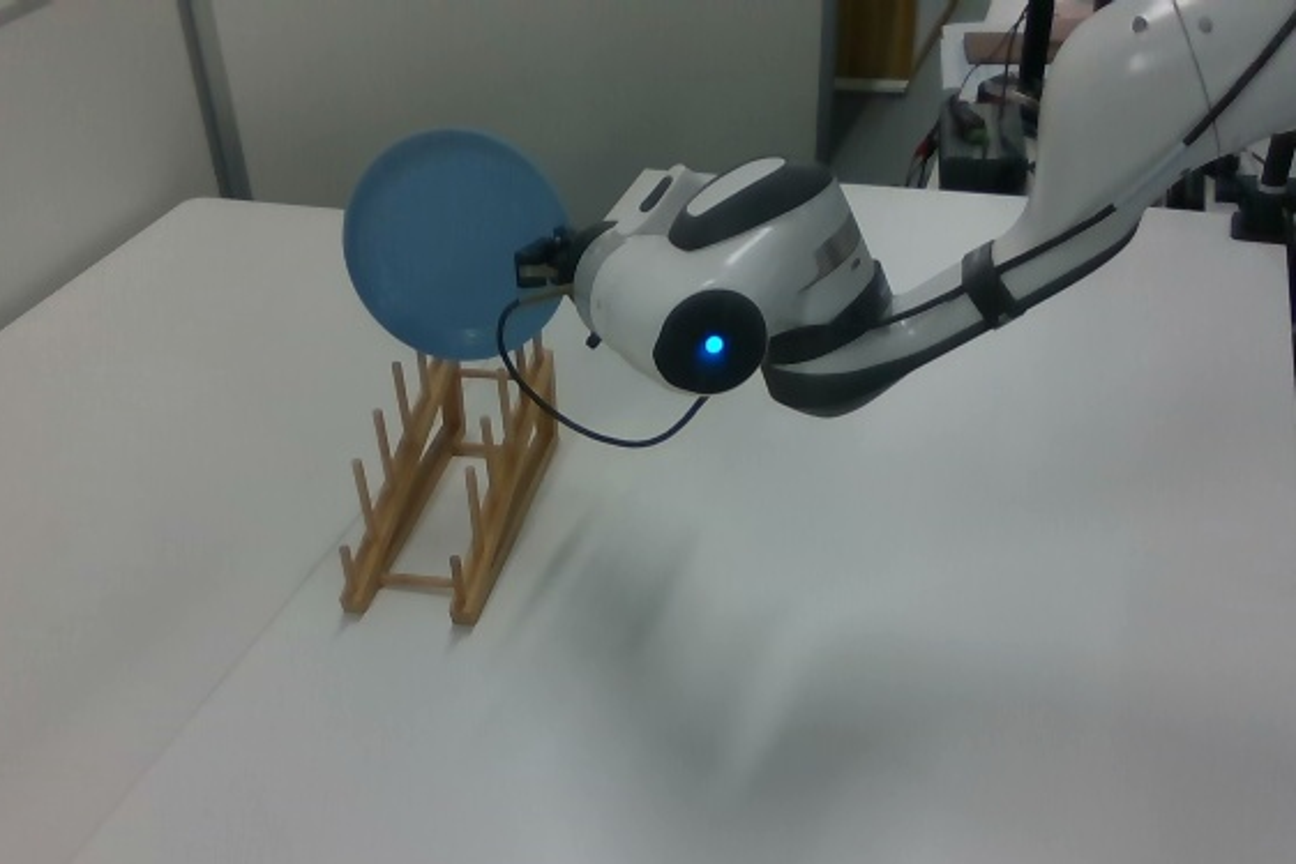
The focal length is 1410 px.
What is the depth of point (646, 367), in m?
0.897
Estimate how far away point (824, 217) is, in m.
0.893
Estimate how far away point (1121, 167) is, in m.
0.828
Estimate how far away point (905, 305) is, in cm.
95.0
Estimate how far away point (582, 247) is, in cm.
103.4
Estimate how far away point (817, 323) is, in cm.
91.9
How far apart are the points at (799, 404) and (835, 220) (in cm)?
13.0
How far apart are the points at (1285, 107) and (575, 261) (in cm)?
46.7
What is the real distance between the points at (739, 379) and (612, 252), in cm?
14.6
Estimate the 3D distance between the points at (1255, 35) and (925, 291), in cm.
24.7
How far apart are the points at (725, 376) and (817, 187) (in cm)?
13.6
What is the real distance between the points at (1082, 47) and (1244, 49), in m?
0.086
